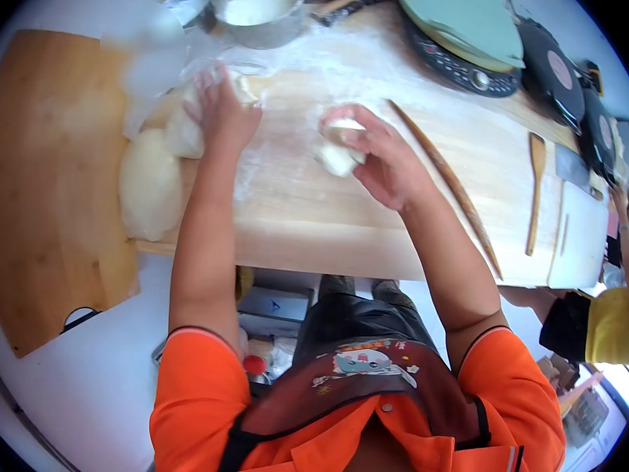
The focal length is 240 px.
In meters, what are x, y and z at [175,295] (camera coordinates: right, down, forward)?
(-0.180, 0.075, 0.268)

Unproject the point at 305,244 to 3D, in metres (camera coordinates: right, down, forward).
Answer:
(-0.016, 0.016, 0.442)

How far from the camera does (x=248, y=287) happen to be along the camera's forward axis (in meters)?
1.044

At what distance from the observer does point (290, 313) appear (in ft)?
3.921

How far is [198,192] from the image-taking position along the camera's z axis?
29.9cm

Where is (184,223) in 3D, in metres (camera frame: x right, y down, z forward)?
(-0.178, -0.018, 0.296)

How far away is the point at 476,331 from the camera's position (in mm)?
254

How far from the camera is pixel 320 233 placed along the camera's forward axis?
1.447 feet

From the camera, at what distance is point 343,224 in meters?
0.441

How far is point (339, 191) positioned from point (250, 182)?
0.159 metres

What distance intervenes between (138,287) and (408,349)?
58.9 cm

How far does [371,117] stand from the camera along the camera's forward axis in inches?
9.15

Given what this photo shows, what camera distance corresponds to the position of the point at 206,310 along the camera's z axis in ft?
0.888

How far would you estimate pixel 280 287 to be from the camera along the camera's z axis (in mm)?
1278
